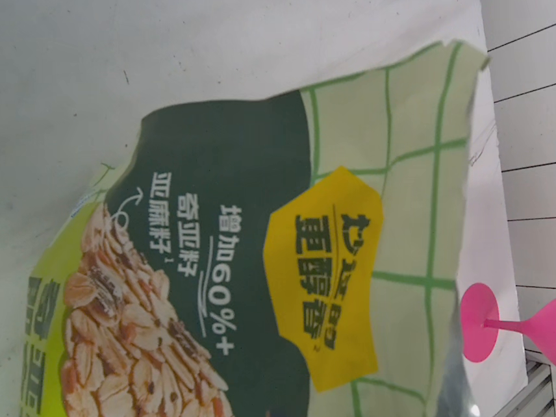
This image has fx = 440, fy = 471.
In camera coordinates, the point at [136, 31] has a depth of 26.1 cm.
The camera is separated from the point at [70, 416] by 14.9 cm.
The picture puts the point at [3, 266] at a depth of 22.6 cm.
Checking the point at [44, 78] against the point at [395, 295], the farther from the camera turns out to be the point at [44, 78].
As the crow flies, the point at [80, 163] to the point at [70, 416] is 12.6 cm.
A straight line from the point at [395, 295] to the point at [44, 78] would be 21.1 cm long.
